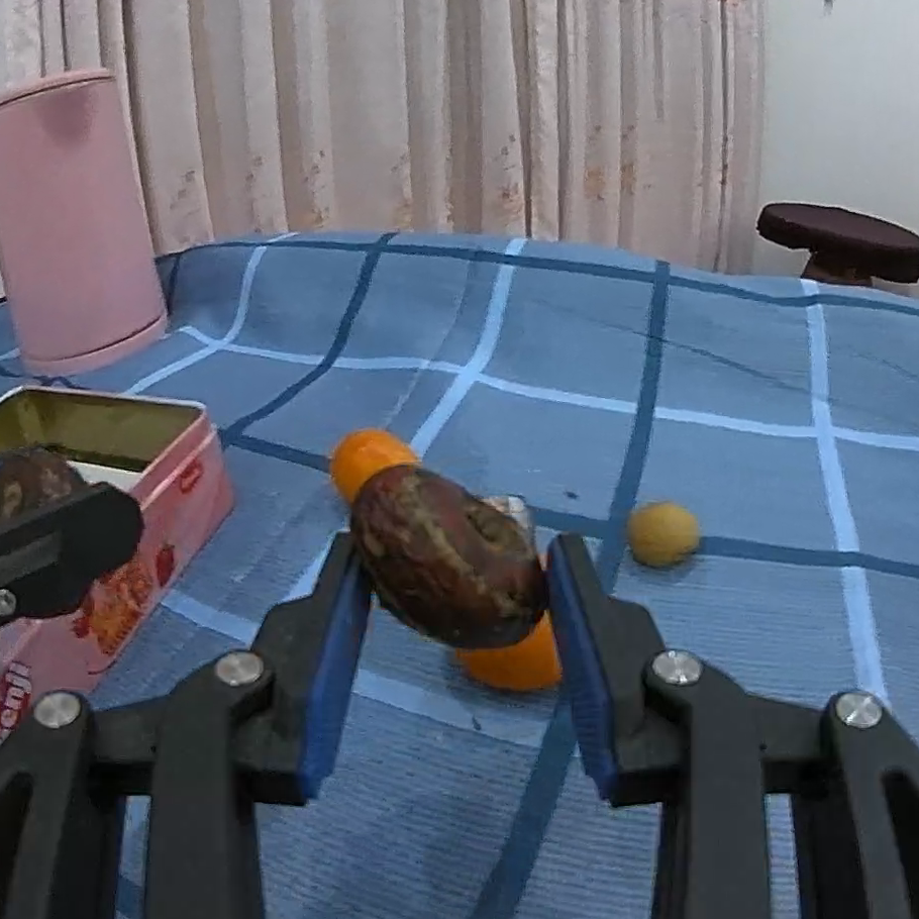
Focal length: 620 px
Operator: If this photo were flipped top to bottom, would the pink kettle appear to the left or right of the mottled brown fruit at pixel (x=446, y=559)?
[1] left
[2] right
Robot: 1
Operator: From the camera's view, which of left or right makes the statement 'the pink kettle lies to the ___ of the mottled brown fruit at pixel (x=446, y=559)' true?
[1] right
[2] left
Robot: 2
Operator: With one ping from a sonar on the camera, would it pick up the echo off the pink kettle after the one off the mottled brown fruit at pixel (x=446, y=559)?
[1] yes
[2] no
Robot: 1
